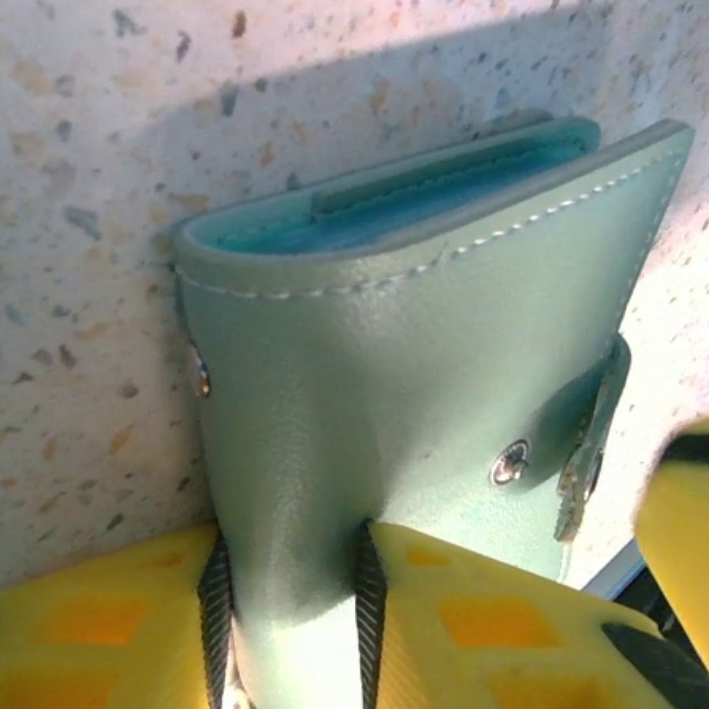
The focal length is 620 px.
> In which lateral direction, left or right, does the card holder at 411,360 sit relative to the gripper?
Right.
